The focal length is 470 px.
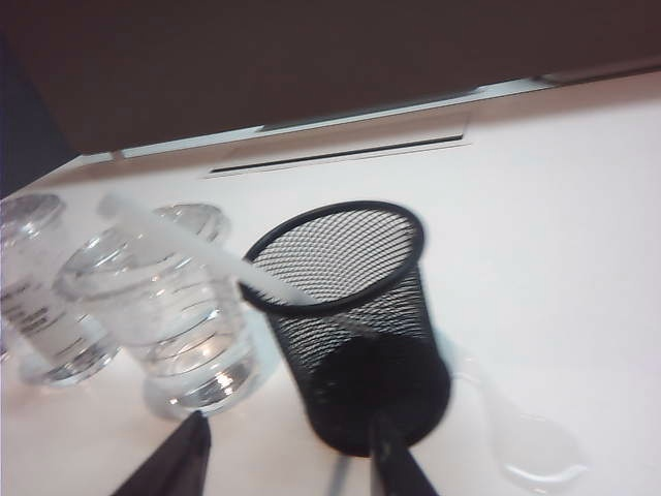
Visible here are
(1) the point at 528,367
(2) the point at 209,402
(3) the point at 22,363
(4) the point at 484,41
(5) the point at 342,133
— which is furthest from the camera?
(5) the point at 342,133

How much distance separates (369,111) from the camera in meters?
0.72

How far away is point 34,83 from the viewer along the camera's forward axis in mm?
868

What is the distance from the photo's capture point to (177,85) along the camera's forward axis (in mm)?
777

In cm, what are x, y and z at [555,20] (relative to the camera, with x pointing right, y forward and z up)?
(26.1, 56.3, 27.0)

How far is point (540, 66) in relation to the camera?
1.965ft

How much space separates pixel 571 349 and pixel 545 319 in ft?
0.09

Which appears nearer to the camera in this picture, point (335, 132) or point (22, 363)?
point (22, 363)

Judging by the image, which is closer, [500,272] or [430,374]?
[430,374]

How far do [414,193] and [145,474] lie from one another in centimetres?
41.0

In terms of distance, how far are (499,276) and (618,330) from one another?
8.1cm

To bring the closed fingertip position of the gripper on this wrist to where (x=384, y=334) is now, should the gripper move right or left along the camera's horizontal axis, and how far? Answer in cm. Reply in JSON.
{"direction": "right", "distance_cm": 3.0}

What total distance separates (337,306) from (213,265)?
8.1 centimetres

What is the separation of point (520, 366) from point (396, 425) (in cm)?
7.7

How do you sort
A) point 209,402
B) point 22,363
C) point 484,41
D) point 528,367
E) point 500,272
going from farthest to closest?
point 484,41 > point 22,363 > point 500,272 > point 209,402 > point 528,367

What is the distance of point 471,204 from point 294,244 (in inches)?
8.76

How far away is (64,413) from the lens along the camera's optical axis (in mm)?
318

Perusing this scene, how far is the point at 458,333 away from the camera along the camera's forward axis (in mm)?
285

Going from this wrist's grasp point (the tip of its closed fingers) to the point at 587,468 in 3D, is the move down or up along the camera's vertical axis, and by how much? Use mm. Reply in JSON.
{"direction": "down", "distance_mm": 56}

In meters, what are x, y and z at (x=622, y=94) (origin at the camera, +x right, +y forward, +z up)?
(0.326, 0.538, 0.173)

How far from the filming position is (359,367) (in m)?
0.21

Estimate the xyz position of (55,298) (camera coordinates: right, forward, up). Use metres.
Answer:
(-0.188, 0.316, -0.035)

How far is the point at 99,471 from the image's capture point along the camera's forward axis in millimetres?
266

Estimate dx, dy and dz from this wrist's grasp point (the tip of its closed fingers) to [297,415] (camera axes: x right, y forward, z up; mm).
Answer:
(-13, 167, -57)

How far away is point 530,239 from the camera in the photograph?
13.71 inches

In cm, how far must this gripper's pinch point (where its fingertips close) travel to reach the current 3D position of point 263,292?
11.5
